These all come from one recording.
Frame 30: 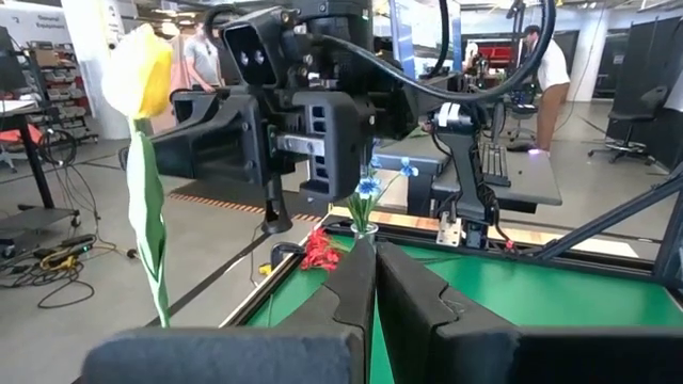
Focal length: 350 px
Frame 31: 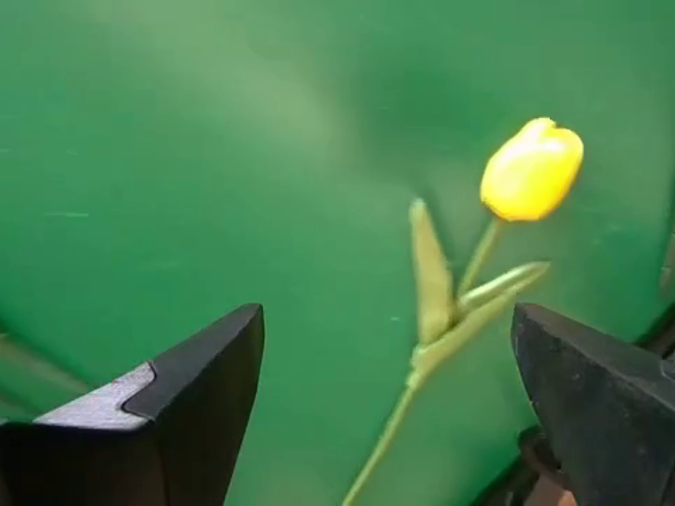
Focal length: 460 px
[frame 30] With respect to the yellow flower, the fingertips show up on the right side of the frame.
